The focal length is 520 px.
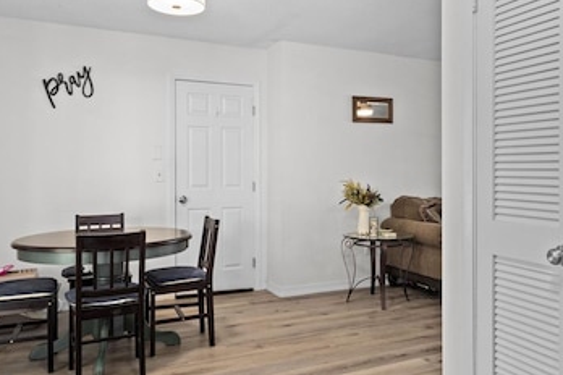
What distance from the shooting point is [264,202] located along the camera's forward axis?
5.41 m

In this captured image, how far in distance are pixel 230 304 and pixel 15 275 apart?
1.77 metres

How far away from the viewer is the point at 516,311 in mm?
1883

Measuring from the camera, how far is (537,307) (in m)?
1.79

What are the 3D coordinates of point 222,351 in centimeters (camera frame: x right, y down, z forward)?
(-39, 110, 354)

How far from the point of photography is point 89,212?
15.6 feet

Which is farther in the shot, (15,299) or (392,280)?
(392,280)

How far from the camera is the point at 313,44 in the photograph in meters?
5.15

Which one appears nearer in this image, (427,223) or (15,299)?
(15,299)

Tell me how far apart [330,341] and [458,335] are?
5.29ft

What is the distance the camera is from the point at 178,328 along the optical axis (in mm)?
4077

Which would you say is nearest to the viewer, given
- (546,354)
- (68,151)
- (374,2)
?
(546,354)

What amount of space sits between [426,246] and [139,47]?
3.24 metres

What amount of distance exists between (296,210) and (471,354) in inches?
125

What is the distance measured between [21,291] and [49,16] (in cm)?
237

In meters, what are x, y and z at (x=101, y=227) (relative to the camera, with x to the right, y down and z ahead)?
(-1.36, 0.30, 4.07)

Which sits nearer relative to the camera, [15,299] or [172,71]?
[15,299]

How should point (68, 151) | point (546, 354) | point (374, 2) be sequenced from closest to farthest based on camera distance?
point (546, 354) < point (374, 2) < point (68, 151)

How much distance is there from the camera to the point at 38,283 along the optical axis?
3336 mm

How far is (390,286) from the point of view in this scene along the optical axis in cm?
544

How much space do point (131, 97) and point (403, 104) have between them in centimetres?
286

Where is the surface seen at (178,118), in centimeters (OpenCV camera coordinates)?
(-98, -66, 507)

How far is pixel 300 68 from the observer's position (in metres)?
5.13
